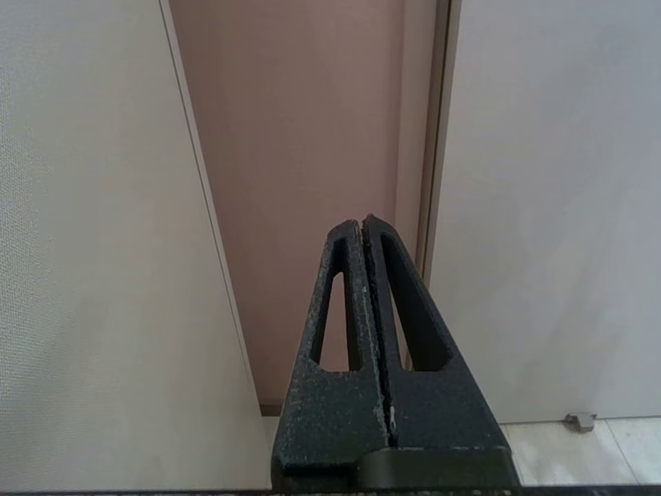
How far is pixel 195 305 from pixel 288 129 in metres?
0.273

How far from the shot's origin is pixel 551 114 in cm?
53.5

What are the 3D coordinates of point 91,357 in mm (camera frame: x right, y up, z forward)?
(-160, -73, 292)

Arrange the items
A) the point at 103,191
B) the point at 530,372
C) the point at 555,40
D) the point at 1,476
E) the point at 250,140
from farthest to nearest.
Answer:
the point at 530,372, the point at 250,140, the point at 555,40, the point at 103,191, the point at 1,476

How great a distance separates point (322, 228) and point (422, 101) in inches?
9.42

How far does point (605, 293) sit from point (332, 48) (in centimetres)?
54.1

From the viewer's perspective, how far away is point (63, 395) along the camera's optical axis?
26.3 centimetres

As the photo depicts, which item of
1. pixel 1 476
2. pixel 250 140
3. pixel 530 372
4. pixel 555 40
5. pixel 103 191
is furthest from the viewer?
pixel 530 372

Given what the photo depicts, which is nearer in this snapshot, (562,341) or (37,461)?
(37,461)

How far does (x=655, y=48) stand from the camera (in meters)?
0.494

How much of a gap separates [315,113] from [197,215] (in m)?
0.212

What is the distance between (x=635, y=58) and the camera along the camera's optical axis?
1.637 feet

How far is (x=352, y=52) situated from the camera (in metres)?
0.554

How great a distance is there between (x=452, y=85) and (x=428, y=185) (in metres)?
0.136

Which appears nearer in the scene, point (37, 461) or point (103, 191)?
point (37, 461)

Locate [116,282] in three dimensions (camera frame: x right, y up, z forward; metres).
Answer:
(-0.161, -0.026, 0.329)

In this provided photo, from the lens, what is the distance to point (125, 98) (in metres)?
0.353

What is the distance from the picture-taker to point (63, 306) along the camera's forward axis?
265 mm

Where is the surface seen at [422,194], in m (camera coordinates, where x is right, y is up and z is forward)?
(0.129, 0.075, 0.632)

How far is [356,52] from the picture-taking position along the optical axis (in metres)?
0.554

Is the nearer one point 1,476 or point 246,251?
point 1,476

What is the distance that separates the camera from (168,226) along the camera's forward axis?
16.99 inches

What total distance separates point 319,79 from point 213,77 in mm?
139
